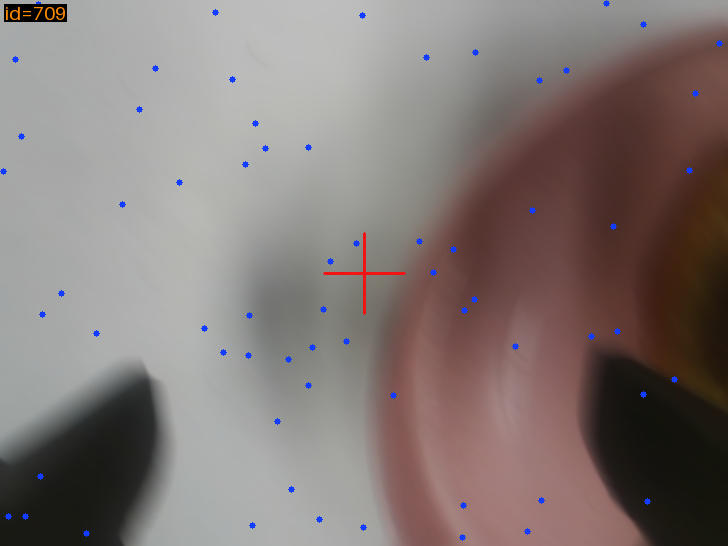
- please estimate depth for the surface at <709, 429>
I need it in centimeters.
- Around 9.7 cm
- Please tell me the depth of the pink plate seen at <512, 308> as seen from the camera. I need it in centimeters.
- Around 17.5 cm
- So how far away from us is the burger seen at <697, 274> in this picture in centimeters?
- Around 17.4 cm
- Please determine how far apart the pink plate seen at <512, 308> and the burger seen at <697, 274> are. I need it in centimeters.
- Around 5.7 cm
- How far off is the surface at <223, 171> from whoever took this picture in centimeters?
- Around 16.8 cm
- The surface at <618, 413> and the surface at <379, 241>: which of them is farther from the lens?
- The surface at <379, 241>
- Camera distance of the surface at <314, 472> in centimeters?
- Around 18.1 cm
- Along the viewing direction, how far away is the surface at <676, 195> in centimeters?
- Around 17.5 cm
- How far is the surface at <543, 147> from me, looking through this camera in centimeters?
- Around 16.3 cm
